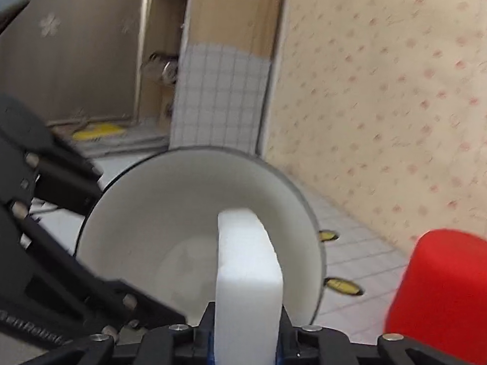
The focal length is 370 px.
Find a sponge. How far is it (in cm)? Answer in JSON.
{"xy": [248, 292], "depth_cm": 9.2}
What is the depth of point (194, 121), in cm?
48.3
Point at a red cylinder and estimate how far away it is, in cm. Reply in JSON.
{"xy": [461, 290], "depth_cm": 16.5}
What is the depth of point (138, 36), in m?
0.579
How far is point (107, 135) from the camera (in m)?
0.527
